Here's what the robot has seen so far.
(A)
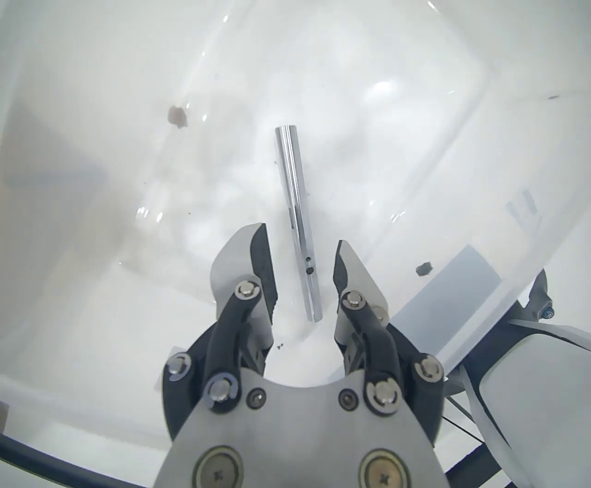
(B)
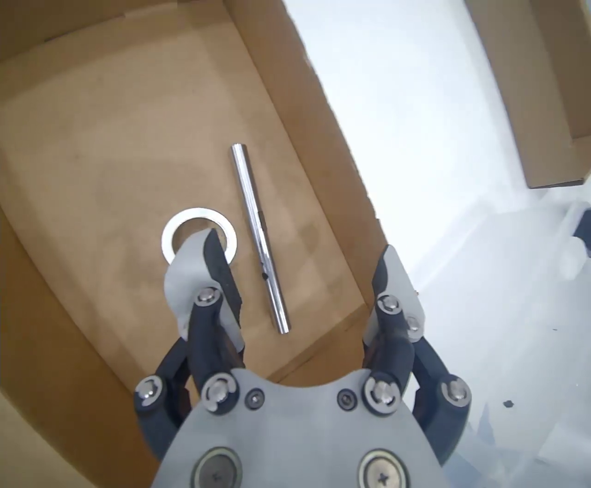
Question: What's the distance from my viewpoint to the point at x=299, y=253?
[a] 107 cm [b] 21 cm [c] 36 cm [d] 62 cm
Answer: [b]

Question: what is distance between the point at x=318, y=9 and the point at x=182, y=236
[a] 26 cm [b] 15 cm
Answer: [a]

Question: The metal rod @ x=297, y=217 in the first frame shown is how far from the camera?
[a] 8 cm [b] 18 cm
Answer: [b]

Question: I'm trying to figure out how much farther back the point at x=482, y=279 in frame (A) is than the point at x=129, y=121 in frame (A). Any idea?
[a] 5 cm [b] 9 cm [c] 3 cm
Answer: [b]

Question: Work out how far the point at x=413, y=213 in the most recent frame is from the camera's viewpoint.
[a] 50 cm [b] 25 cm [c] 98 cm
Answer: [b]

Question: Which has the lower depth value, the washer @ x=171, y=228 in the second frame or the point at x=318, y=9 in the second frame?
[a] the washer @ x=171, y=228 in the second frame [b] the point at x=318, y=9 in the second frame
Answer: [a]

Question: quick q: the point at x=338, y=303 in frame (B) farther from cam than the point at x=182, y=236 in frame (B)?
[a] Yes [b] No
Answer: [a]

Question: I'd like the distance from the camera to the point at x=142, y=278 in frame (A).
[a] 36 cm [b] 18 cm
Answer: [b]

